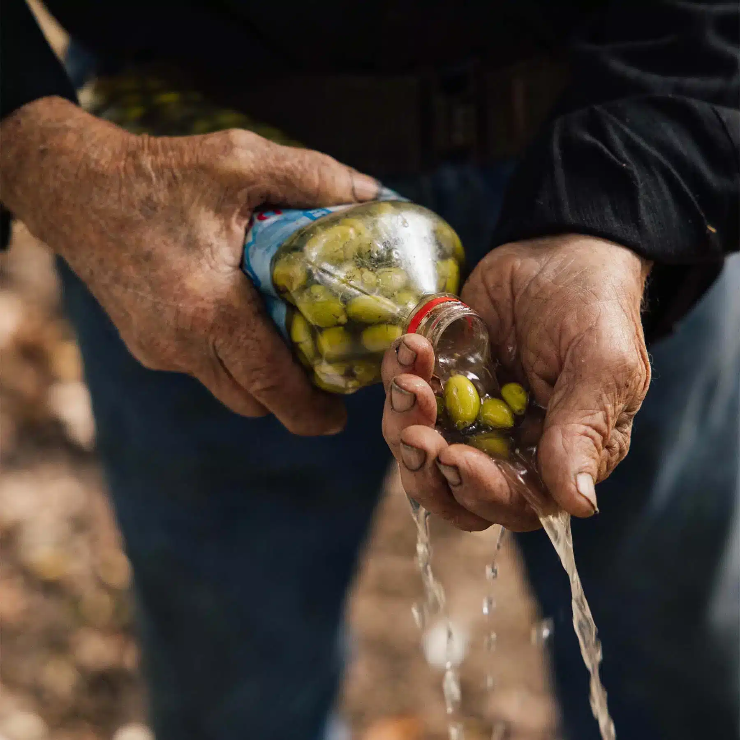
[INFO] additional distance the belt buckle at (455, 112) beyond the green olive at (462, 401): 0.142 m
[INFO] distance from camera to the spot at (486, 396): 0.583 m
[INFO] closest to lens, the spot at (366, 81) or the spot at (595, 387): The spot at (595, 387)
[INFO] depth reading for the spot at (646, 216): 0.606 m
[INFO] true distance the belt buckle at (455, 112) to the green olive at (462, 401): 0.207 m
